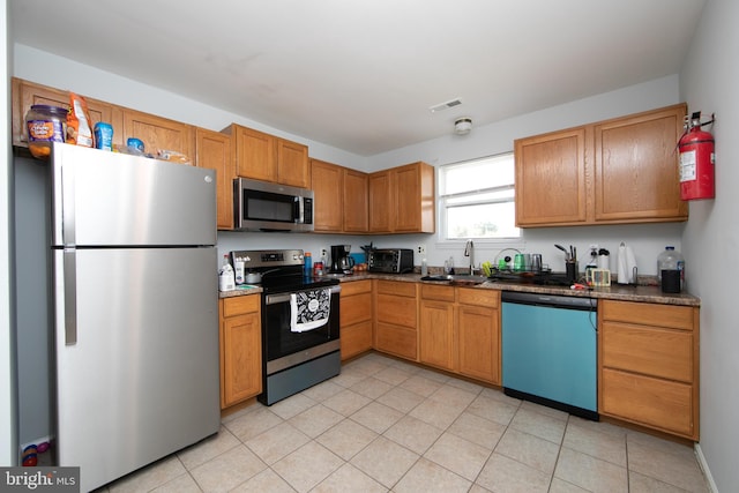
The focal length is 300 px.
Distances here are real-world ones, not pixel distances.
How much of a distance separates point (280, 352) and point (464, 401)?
5.25 ft

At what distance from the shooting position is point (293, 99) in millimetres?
2691

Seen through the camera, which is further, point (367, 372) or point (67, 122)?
point (367, 372)

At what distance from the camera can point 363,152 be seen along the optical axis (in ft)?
14.2

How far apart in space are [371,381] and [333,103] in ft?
8.73

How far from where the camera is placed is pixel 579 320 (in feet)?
7.16

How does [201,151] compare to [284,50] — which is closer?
[284,50]

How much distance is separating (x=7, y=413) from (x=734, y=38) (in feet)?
11.6

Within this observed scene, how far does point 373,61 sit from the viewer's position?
2.14 meters

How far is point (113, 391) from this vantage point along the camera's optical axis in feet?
5.21

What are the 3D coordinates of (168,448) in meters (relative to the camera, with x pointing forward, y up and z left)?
(1.78, -1.21, 1.21)

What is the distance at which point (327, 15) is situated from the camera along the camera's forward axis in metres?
1.70

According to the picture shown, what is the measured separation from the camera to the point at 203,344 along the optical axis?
75.9 inches

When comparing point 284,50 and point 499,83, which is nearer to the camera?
point 284,50

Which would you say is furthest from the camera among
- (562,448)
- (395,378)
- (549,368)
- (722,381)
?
(395,378)

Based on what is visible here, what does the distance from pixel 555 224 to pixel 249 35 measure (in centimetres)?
274

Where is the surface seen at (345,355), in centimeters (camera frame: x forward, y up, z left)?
(315, -116, 25)

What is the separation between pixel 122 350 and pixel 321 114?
252 cm

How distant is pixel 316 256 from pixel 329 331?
1.16 metres

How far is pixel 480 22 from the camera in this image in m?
1.76

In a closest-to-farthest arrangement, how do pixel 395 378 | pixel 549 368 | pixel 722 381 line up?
1. pixel 722 381
2. pixel 549 368
3. pixel 395 378

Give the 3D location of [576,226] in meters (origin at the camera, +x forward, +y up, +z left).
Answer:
(2.73, 0.18, -1.91)

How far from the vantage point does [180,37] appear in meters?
1.87
